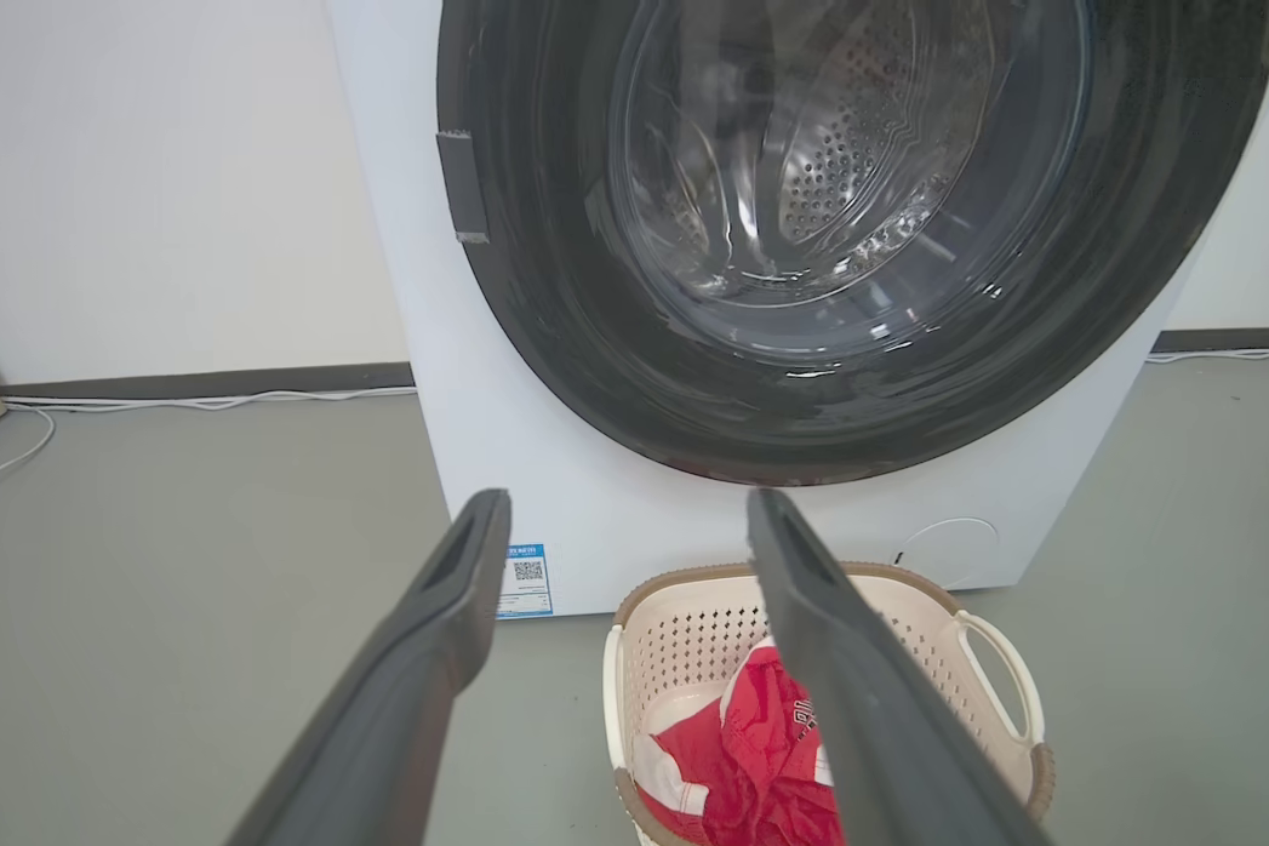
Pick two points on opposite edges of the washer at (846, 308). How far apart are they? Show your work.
Actual span: about 59.1 cm
Opposite edges: (401, 308), (1169, 308)
Apparent span = 1169 - 401 = 768 px
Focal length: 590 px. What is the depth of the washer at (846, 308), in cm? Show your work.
Distance from the camera = focal length * actual span / apparent span = 590 * 59.1 / 768 = 45.4 cm
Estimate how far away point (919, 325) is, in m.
0.467
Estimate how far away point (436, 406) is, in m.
0.473
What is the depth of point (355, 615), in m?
0.684
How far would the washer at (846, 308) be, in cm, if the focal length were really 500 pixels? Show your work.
Distance from the camera = focal length * actual span / apparent span = 500 * 59.1 / 768 = 38.5 cm
